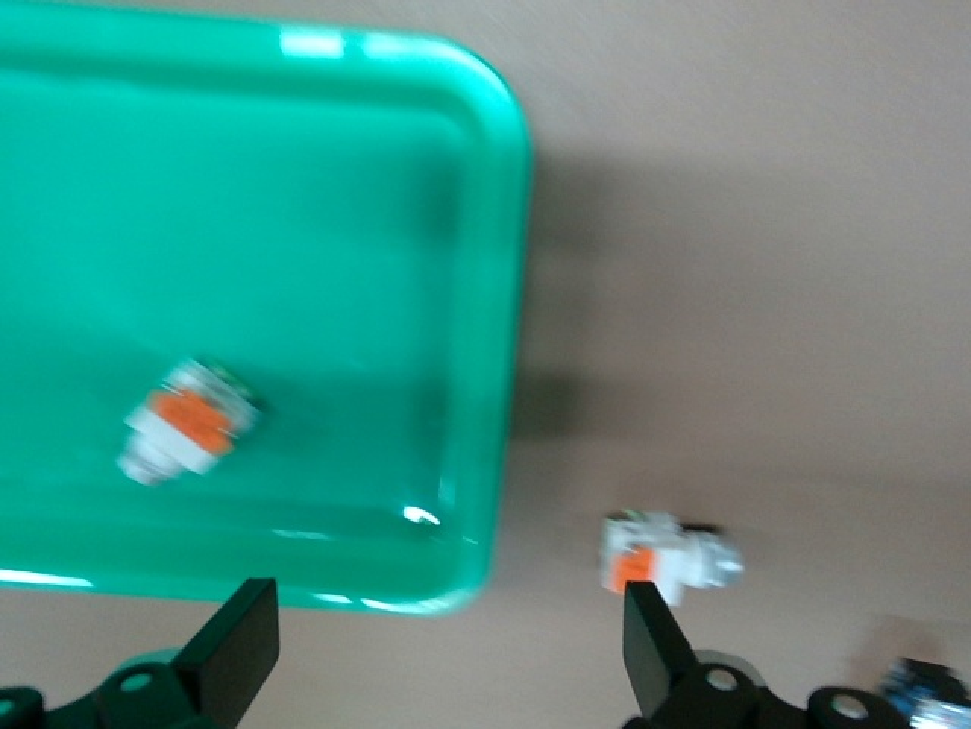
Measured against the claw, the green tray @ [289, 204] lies left.
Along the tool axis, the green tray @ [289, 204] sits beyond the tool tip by 91 mm.
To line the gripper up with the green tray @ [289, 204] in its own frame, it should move 74 mm left and 124 mm up.
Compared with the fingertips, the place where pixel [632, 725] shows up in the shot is lower.
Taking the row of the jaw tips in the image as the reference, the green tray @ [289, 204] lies above it.
